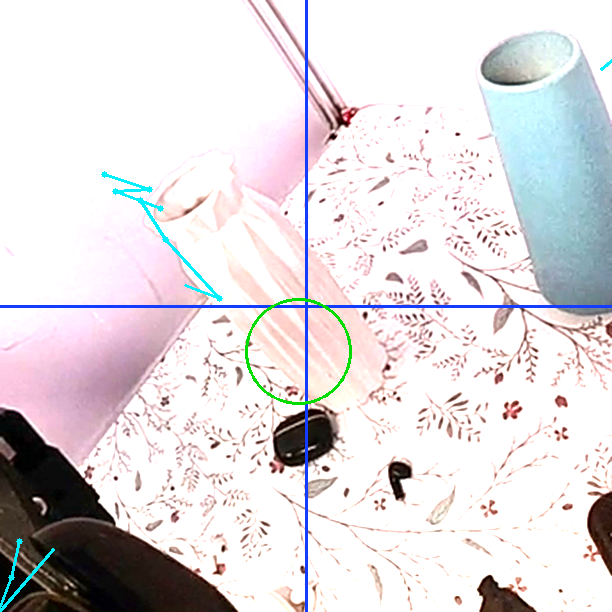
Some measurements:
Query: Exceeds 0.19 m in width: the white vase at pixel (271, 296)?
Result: no
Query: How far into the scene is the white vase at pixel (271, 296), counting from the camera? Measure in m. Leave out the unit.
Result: 0.413
